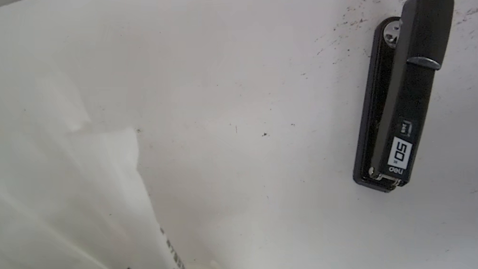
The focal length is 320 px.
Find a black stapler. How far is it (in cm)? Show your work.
Pixel: (401, 90)
Endpoints: (367, 77), (431, 92)
Size in the image = sqrt((431 - 367)^2 + (92 - 77)^2) = 66 px
Real size: about 5.3 cm
Depth = focal length * real size / size in the image = 320 * 5.3 / 66 = 25.7 cm
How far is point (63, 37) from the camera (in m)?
0.305
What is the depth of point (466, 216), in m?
0.260
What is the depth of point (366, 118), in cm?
27.1
